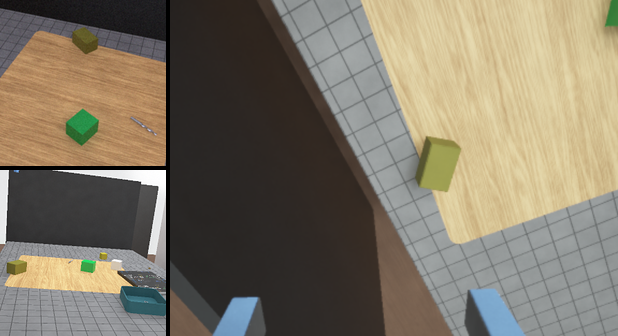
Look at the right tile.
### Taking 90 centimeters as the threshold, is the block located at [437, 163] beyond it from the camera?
No

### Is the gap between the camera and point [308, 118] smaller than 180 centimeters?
Yes

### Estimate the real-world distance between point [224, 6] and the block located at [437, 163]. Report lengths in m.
roughly 0.657 meters

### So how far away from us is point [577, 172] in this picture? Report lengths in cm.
It's roughly 48.0 centimeters from the lens.

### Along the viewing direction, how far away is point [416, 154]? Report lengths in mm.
It's roughly 449 millimeters from the lens.

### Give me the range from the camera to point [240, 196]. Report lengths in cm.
About 46.1 centimeters from the camera.

